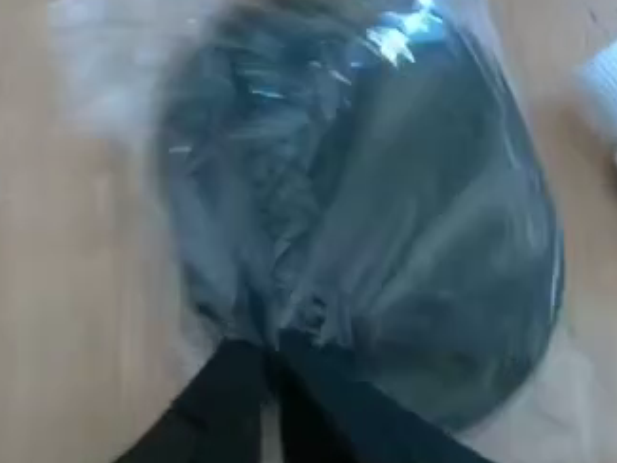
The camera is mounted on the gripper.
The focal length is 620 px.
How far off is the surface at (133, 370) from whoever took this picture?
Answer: 0.110 m
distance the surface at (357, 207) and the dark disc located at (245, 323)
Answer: 0.033 m
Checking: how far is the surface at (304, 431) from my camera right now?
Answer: 0.083 m
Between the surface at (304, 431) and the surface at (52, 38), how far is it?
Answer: 0.099 m
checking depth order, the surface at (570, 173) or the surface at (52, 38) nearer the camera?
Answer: The surface at (52, 38)
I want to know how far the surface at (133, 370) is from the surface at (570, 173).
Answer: 0.105 m
